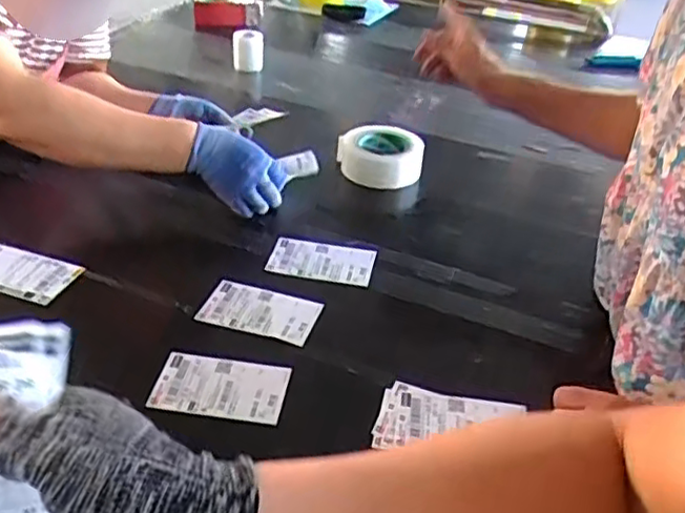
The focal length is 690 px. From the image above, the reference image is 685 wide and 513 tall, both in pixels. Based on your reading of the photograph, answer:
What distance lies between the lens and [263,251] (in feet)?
3.482

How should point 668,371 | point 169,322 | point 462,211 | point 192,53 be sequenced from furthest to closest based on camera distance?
point 192,53, point 462,211, point 169,322, point 668,371

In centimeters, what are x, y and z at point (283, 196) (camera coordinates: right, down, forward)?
(-9.7, -9.9, 112.5)

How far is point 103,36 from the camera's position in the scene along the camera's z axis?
1238 millimetres

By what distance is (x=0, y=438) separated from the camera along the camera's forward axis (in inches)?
9.99

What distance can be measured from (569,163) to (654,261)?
4.353ft

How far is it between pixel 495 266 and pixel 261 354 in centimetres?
57.9

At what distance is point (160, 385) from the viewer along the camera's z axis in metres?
0.741

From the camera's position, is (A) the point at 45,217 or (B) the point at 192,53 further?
(B) the point at 192,53

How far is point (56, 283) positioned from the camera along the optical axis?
2.872 ft

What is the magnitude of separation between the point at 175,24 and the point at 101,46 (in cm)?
63.1

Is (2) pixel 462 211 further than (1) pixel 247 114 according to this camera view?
No

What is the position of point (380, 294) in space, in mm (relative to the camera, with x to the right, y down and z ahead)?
(53, 53, 955)

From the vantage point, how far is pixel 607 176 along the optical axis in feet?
5.760

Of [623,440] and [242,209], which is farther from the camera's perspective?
[242,209]

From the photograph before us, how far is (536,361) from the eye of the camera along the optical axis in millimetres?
903

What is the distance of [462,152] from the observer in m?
1.941

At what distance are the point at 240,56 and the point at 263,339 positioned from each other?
100.7 cm

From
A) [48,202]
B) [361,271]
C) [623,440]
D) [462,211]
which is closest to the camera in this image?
[623,440]

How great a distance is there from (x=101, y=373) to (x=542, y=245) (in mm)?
845

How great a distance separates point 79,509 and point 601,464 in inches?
9.35

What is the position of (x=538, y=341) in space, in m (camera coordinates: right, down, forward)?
(0.264, 0.114, 0.923)

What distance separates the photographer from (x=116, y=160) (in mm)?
1061
